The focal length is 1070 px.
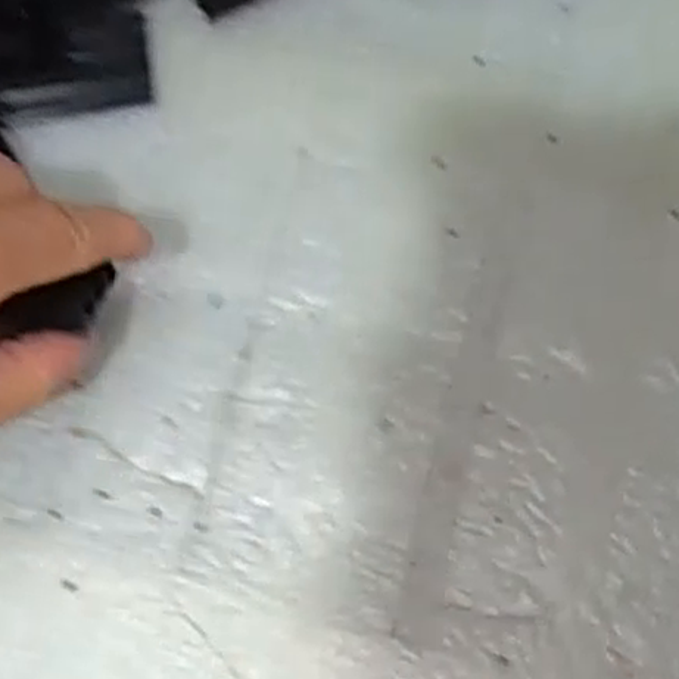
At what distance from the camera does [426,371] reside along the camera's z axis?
0.31 m

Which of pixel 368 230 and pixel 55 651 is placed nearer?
pixel 55 651

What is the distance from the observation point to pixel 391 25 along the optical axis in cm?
36.7

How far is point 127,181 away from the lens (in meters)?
0.34

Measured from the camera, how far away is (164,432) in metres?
0.30

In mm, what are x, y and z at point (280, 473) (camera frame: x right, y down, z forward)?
(-17, 38, 299)

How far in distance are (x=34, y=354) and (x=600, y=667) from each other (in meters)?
0.17

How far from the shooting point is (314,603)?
284 mm

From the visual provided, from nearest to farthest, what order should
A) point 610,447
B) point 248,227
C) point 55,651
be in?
point 55,651, point 610,447, point 248,227

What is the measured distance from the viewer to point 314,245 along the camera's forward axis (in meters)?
0.33

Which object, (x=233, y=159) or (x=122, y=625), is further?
(x=233, y=159)

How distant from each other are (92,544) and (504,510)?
0.11 m

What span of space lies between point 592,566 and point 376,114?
158 mm

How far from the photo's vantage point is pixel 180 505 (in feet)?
0.97

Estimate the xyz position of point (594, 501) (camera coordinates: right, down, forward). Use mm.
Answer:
(69, 44, 295)

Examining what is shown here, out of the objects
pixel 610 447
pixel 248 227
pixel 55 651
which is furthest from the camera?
pixel 248 227

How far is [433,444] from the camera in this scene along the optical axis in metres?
0.30

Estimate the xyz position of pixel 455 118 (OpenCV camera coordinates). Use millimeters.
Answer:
(36, -70, 351)

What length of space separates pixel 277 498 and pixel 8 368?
3.23 inches

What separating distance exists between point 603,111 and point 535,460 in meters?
0.12

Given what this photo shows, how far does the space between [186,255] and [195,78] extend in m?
0.07

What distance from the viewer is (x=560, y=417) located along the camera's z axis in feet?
1.01

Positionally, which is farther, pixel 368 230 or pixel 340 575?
pixel 368 230
